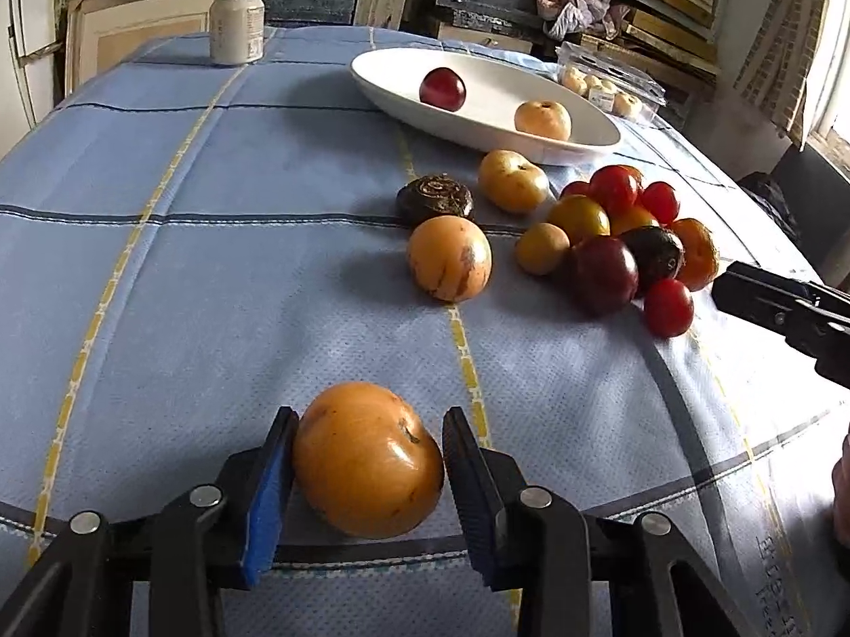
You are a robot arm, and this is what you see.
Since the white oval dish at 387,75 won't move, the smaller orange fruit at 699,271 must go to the left in the image to meet it.
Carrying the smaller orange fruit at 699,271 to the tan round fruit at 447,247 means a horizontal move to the left in the frame.
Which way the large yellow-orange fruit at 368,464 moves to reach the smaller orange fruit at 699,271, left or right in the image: right.
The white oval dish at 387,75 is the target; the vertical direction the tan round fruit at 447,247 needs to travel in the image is up.
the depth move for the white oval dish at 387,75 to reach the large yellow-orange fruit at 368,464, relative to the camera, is closer
